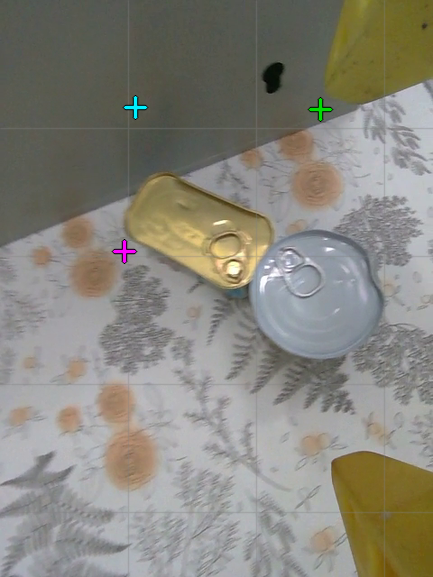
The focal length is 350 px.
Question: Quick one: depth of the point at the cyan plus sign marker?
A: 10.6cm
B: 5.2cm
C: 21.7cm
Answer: C

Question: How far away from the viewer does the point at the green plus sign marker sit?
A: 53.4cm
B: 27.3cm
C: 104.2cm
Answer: B

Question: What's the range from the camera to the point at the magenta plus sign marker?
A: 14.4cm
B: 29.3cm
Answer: B

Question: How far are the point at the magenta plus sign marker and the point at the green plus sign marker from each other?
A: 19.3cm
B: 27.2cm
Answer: A

